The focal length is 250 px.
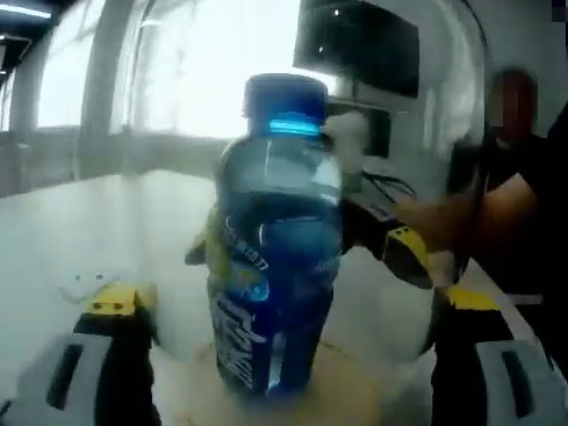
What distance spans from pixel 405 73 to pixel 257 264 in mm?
1109

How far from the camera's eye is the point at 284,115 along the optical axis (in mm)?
89

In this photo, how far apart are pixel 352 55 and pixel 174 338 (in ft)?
3.274

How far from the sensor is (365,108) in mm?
900

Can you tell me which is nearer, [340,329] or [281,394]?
[281,394]

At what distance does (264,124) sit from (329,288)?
76mm

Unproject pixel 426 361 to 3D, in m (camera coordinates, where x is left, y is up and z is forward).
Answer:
(-0.141, -0.158, 0.186)

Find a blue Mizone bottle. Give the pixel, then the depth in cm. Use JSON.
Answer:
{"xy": [273, 252], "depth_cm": 8.8}

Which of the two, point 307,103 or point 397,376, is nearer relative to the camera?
point 307,103

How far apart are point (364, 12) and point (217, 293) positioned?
111.7 cm

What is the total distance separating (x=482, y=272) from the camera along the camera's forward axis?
1.135 ft

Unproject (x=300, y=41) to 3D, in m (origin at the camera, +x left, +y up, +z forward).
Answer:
(-0.055, 0.616, 0.732)

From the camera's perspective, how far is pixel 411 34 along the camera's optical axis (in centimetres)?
79.2

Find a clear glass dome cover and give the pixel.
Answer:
[426, 67]

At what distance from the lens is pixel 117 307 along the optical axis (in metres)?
0.074

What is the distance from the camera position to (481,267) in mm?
365

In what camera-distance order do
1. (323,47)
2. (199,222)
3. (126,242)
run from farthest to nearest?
(323,47)
(199,222)
(126,242)

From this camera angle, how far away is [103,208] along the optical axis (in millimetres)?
503

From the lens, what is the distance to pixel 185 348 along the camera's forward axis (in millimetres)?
185
